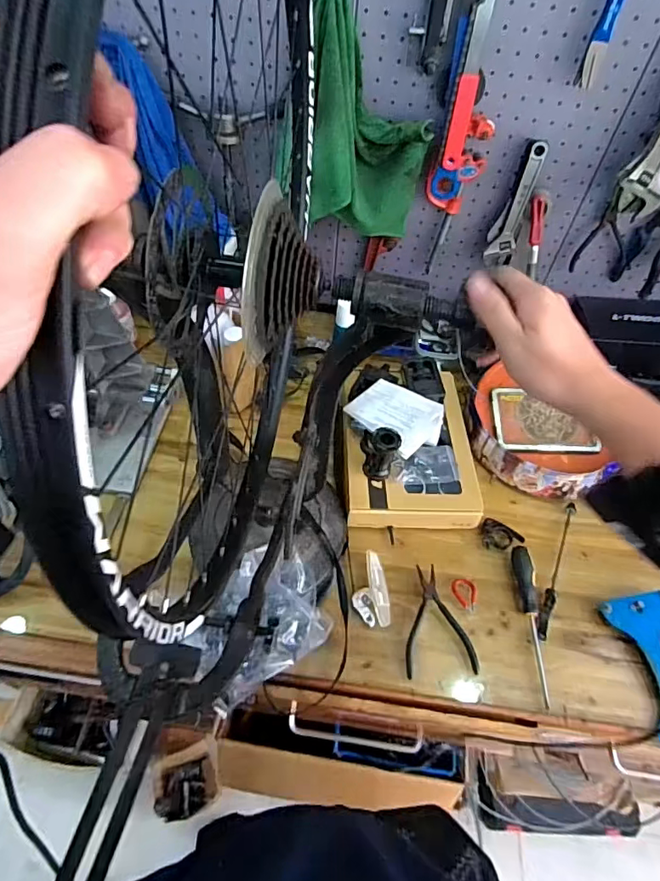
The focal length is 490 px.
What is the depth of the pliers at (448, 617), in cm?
72.3
